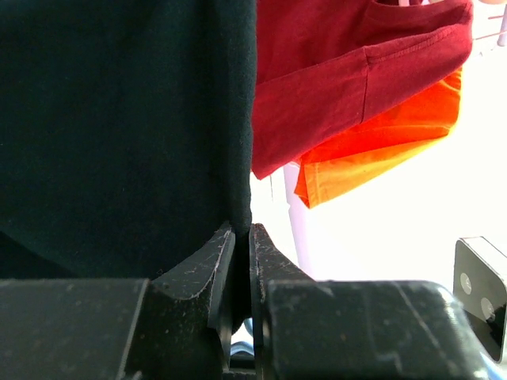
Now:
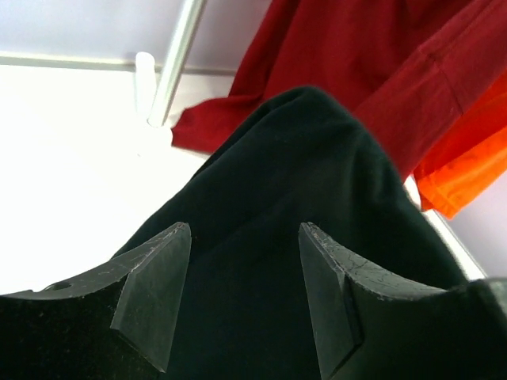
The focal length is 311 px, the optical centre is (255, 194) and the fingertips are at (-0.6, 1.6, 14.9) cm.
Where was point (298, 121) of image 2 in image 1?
out of view
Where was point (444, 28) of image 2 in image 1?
[386, 42]
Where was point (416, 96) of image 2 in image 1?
[341, 87]
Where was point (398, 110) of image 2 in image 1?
[322, 93]
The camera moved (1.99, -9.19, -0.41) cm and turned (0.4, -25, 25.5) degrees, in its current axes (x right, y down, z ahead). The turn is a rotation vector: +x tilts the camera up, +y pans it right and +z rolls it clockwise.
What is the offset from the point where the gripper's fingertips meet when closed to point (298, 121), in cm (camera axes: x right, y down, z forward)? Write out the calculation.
In image 1: out of view, so can't triangulate
Estimated depth ≈ 16.3 cm
Right of the camera = (x − centre x) × depth / focal length = (298 − 255) × 16.3 / 311 = 2.3 cm
Down from the camera = (y − centre y) × depth / focal length = (121 − 194) × 16.3 / 311 = -3.8 cm
From the fingertips = (right, down, depth) − fingertips = (2.3, -3.8, 16.3) − (-0.6, 1.6, 14.9) = (2.9, -5.4, 1.4) cm
Is that point where the fingertips would close? no
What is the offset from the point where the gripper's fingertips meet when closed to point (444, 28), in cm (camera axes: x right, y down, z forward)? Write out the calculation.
In image 1: (386, 42)
Lens distortion: small
Corrected for the turn = (386, 42) rotated by (-0.4, 25, -25.5) degrees = (472, -85)
Shift in y = -85 − 28 = -113 px
Pixels from centre = -85 − 194 = -279 px
Depth = (focal length × move down − pixels from centre × move ahead) / shift = (311 × (-9.19) − (-279) × (-0.41)) / (-113) = (-2858.09 − 114.39) / (-113) = -2972.48 / (-113) = 26.3 cm
Right of the camera ≈ 16.2 cm
Down from the camera ≈ -14.3 cm
From the fingertips = (right, down, depth) − fingertips = (16.2, -14.3, 26.3) − (-0.6, 1.6, 14.9) = (16.8, -15.9, 11.4) cm
Is that point where the fingertips would close? no
